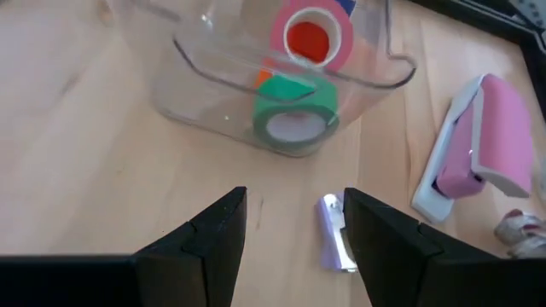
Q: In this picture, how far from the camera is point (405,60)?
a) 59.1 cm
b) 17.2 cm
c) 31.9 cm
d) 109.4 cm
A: c) 31.9 cm
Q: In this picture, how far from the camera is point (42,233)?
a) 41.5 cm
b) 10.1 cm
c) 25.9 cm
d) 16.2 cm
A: d) 16.2 cm
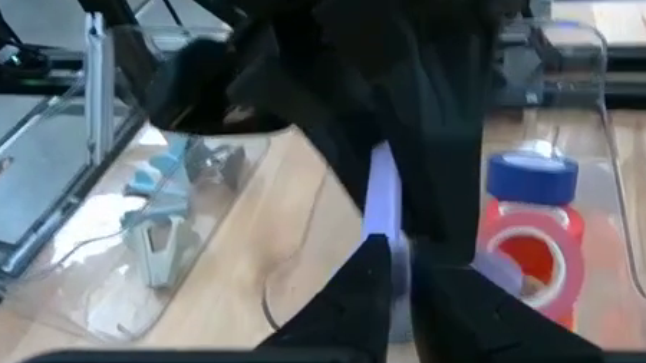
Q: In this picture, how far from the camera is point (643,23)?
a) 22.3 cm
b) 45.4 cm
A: b) 45.4 cm
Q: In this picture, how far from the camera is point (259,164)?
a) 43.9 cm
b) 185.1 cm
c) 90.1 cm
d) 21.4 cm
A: a) 43.9 cm
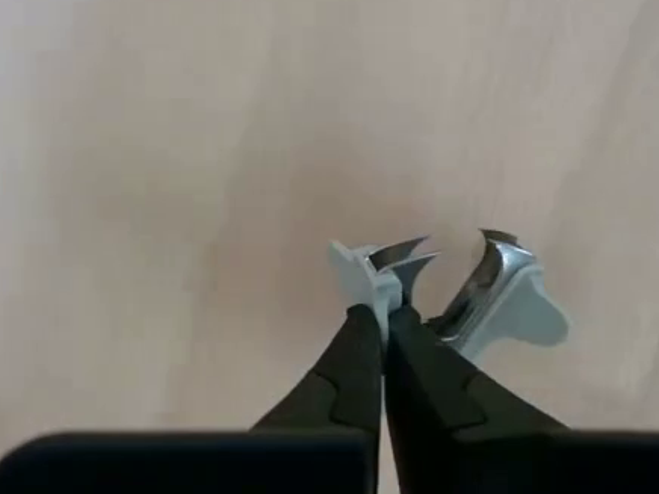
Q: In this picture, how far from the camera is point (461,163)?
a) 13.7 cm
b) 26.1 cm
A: a) 13.7 cm
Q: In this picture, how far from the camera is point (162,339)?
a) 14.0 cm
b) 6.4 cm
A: a) 14.0 cm
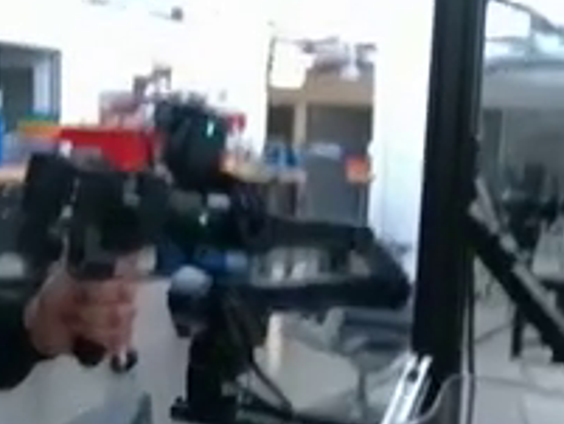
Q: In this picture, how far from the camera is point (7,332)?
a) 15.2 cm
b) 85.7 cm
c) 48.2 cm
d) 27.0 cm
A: b) 85.7 cm
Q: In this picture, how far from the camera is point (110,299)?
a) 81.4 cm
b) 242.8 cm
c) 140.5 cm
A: a) 81.4 cm
